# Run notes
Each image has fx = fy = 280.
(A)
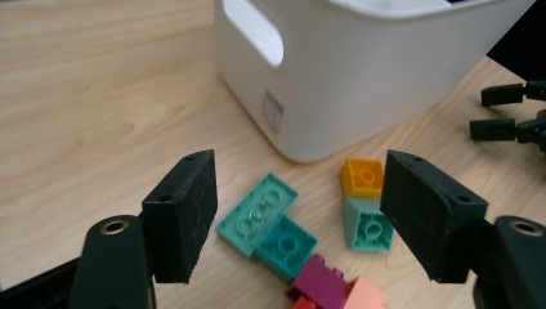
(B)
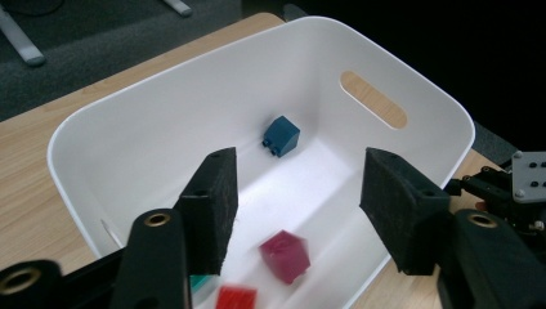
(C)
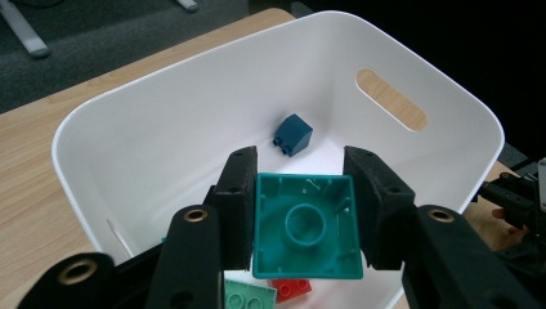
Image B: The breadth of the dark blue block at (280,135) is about 40 mm.
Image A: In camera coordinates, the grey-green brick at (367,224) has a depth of 210 mm.
